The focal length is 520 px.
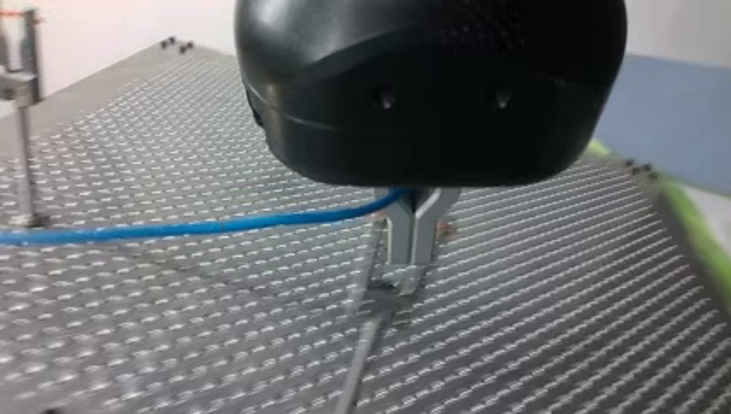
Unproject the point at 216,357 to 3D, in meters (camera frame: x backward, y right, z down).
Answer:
(-0.353, -0.103, 0.094)

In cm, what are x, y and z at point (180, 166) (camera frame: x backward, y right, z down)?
(-54.3, -19.6, -5.4)

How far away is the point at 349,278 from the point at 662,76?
873 millimetres

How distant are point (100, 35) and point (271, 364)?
50.41 inches

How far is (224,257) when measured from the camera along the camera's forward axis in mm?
440

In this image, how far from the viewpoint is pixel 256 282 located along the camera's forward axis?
423mm

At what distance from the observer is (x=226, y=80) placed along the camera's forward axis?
768mm

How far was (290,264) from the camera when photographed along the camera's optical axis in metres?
0.453

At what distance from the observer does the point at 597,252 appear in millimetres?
598

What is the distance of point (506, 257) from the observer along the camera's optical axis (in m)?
0.543

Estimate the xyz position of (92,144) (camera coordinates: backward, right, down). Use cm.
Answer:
(-54.0, -28.5, -7.6)

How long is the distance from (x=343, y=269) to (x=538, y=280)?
7.92 inches

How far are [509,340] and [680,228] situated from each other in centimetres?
41.2

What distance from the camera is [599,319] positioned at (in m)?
0.491

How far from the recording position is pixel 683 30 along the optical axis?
3.433 feet

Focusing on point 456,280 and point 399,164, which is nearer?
point 399,164

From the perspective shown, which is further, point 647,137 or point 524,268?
point 647,137

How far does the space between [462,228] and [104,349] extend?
0.365m

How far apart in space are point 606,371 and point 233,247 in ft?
1.080

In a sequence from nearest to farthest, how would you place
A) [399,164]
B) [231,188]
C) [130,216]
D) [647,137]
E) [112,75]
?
[399,164] → [130,216] → [231,188] → [112,75] → [647,137]

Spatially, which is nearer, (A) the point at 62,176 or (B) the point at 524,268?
(A) the point at 62,176

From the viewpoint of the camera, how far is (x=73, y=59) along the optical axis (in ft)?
4.559

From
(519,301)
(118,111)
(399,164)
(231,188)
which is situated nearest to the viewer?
(399,164)
